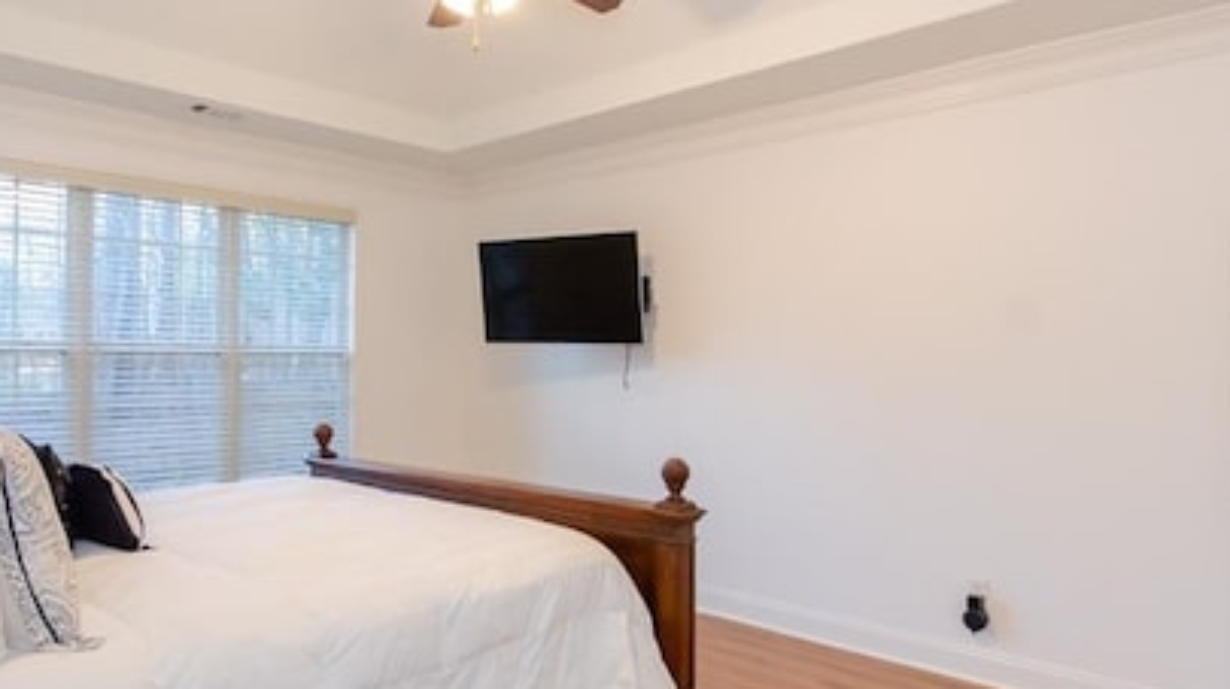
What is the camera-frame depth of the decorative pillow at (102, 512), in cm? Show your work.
Edge pixels: (108, 467), (108, 549)
Actual size parallel to the image plane ≈ 22.0 cm
Size in the image = 549 - 467 = 82 px
Focal length ≈ 900 px
Distance = focal length × actual size / size in the image = 900 × 22.0 / 82 = 241.5 cm
